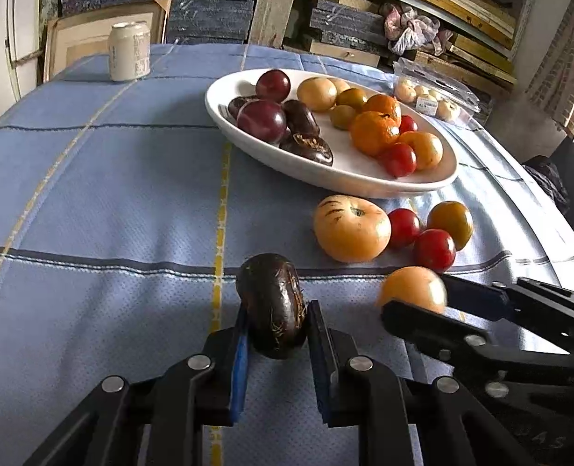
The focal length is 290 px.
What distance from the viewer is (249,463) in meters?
0.091

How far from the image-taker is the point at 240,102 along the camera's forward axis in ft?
0.787

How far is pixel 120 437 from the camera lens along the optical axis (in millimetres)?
48

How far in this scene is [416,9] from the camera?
99.7cm

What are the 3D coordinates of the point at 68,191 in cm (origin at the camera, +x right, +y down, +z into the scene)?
(-16.6, -3.3, 17.1)

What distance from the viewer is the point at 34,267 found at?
0.125 meters

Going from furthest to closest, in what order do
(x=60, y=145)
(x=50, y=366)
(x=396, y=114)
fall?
1. (x=396, y=114)
2. (x=60, y=145)
3. (x=50, y=366)

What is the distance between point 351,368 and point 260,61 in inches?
21.08

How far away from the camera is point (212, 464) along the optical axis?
3.44 inches

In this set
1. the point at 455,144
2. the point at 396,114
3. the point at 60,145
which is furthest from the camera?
the point at 455,144

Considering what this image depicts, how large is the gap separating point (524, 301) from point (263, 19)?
1.401m

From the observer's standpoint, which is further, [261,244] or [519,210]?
[519,210]

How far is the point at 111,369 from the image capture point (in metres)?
0.104

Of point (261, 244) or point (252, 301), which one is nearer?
point (252, 301)

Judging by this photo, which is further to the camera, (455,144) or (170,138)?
(455,144)

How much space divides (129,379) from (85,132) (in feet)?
0.809

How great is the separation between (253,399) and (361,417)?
6.4cm

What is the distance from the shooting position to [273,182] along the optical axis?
8.56 inches

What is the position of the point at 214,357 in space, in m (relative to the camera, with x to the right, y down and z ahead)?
(-0.023, 0.040, 0.084)

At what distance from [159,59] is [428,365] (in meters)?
0.564

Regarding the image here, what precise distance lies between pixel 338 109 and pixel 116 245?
0.811 ft

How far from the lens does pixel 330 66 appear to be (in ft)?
1.696

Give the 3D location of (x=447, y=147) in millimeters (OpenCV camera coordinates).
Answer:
(171, -91, 263)
